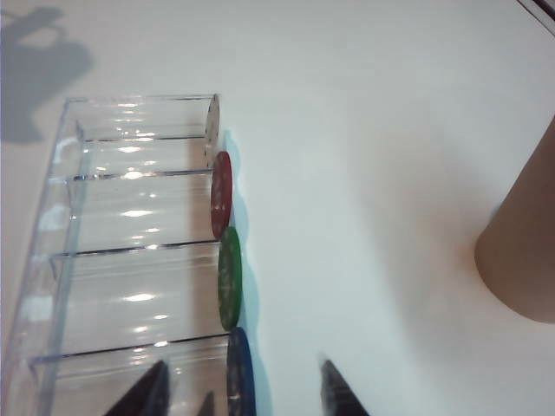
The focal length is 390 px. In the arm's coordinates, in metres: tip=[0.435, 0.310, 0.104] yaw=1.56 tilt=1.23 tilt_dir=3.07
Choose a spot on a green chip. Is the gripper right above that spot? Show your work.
Green chip: pixel (230, 269)
Where the gripper would land: (239, 385)
Offset right in the picture ≈ -0.006 m
Offset up in the picture ≈ 0.040 m
Picture right, in the arm's axes = (cos(yaw), sin(yaw)) = (cos(1.56), sin(1.56)) = (0.011, 1.000)
Picture up, in the arm's axes = (-sin(yaw), cos(yaw)) = (-1.000, 0.011)
Move = offset right × picture right + offset up × picture up = -0.006 × (0.011, 1.000) + 0.040 × (-1.000, 0.011) = (-0.040, -0.006) m
Target = tip + move = (0.435, 0.310) + (-0.040, -0.006) = (0.395, 0.304) m
Distance to move = √((-0.040)² + (-0.006)²) = 0.040 m
Lined up (within 0.02 m)? 0.040 ≥ 0.02, so no
